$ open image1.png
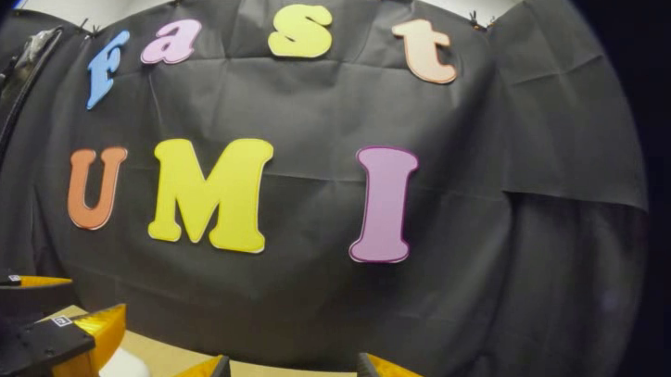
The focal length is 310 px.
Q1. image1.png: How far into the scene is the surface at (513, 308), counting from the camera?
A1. 74 cm

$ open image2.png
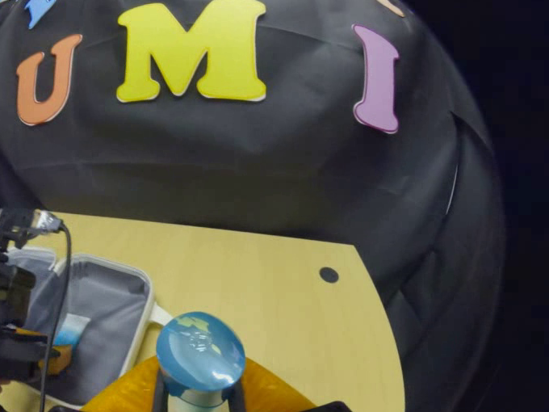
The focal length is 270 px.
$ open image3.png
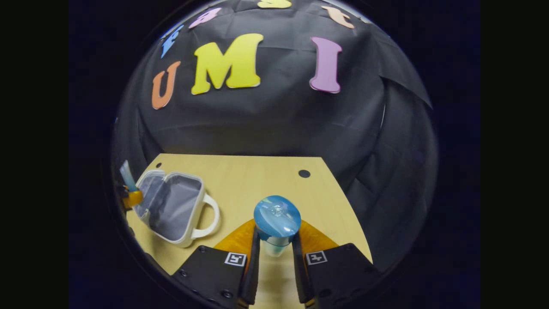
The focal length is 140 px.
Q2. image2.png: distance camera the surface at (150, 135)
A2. 60 cm

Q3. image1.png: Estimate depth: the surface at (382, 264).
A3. 74 cm

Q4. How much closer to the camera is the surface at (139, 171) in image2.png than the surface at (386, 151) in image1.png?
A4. 11 cm

